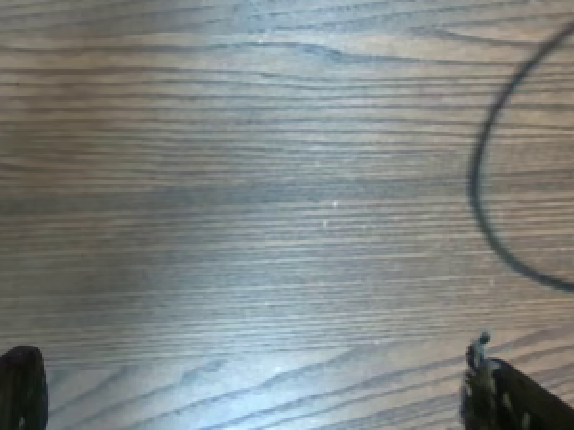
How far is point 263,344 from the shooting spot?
1.080 feet

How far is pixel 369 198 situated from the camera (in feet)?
1.038

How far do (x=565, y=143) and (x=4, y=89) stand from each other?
27.7 centimetres

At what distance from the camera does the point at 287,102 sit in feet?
0.973

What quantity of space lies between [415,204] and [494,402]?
23.5cm

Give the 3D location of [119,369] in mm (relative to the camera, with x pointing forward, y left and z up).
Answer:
(320, 85, -78)

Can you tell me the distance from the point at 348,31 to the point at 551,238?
0.514ft

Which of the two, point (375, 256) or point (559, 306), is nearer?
point (375, 256)

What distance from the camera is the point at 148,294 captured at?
0.312 metres

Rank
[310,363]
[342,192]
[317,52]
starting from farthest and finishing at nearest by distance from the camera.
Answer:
[310,363] > [342,192] > [317,52]

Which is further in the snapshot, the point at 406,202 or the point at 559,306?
the point at 559,306

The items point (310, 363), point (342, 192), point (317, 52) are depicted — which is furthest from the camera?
point (310, 363)

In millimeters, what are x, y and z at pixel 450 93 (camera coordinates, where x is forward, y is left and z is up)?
(308, -81, 61)

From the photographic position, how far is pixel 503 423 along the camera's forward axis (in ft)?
0.286

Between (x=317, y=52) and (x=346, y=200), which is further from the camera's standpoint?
(x=346, y=200)

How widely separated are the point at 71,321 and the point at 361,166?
0.163 m

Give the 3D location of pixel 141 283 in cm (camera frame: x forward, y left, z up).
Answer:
(31.0, 7.2, -3.3)

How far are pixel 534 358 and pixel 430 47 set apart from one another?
0.183 metres

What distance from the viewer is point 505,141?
0.319 m

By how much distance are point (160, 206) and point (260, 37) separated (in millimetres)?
94

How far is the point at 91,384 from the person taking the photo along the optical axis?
1.051 ft

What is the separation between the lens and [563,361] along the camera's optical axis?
36.1cm

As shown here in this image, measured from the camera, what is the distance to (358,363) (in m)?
0.341
